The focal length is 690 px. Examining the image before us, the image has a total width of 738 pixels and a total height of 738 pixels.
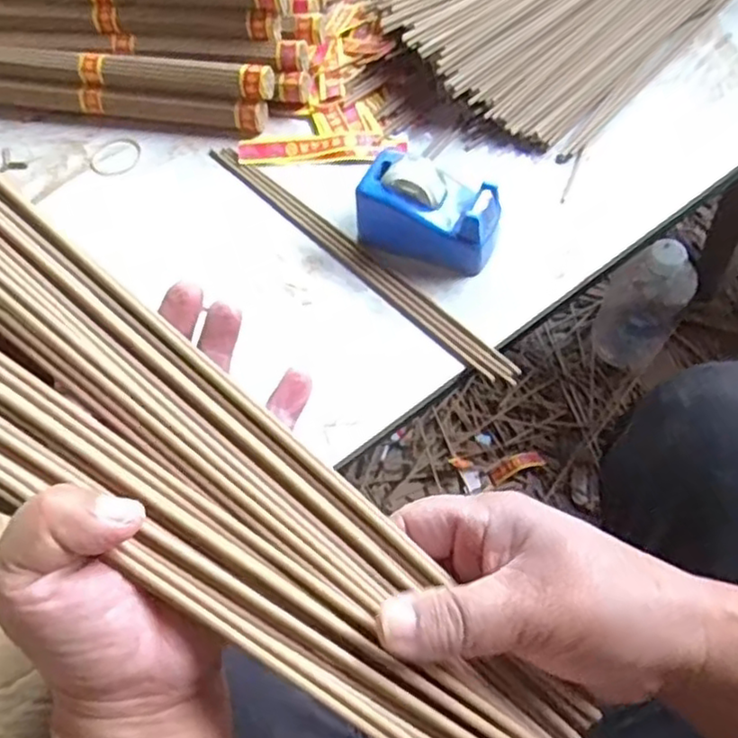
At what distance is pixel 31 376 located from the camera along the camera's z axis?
0.247 meters

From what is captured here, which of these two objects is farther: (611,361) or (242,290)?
(611,361)

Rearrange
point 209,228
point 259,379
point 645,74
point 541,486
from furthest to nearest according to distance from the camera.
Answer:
point 541,486
point 645,74
point 209,228
point 259,379

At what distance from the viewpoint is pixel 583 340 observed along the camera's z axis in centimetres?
94.8

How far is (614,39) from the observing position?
0.595 m

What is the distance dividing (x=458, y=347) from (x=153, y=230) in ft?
0.847

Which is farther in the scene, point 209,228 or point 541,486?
point 541,486

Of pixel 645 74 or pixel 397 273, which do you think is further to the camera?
pixel 645 74

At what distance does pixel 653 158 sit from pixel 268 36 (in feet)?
1.085

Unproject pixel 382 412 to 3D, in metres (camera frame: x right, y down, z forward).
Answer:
(0.008, 0.028, 0.449)

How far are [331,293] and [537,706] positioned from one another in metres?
0.320

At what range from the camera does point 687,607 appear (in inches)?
9.21

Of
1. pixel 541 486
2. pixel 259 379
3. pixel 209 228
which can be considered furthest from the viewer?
pixel 541 486

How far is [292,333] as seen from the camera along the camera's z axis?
0.486 metres

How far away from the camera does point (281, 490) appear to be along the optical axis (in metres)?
0.255

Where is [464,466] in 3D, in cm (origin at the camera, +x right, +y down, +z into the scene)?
(11.9, 12.1, 86.0)

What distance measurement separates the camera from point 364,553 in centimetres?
25.4

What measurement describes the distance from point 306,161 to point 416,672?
1.429 feet

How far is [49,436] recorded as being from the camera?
238 millimetres

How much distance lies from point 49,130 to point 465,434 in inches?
22.91

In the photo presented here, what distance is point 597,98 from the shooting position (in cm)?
58.0

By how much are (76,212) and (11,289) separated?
0.331 meters

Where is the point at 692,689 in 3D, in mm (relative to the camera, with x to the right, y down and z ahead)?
(111, 110, 238)
